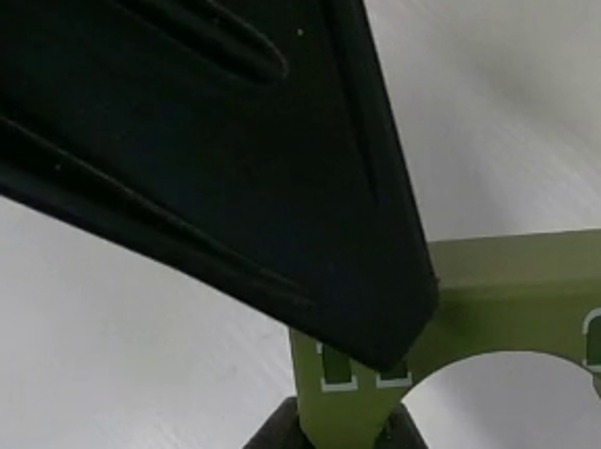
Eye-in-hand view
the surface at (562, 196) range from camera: 27.6 centimeters
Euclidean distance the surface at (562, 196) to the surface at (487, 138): 3.3 centimeters
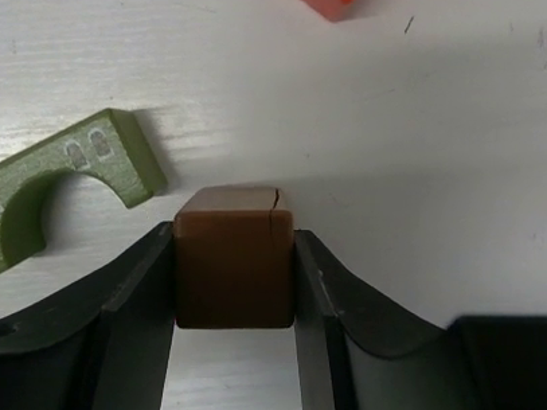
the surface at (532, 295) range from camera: 19.6 centimeters
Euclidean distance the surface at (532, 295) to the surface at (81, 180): 16.7 centimeters
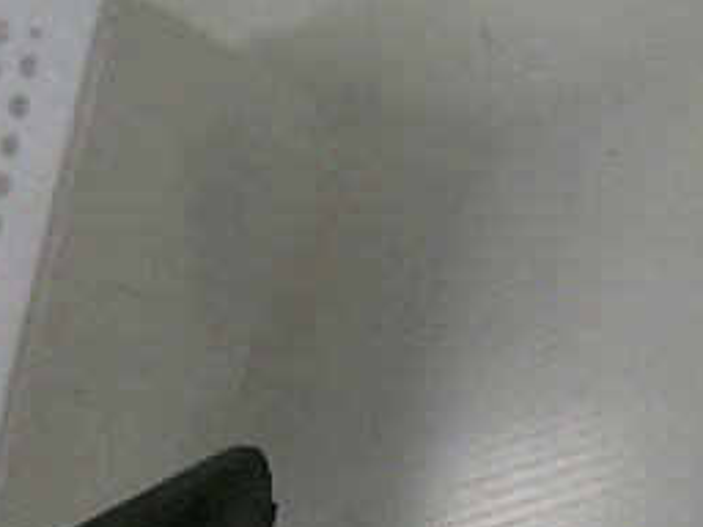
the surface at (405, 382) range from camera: 39.7 centimeters
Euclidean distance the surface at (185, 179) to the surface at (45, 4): 6.4 centimeters
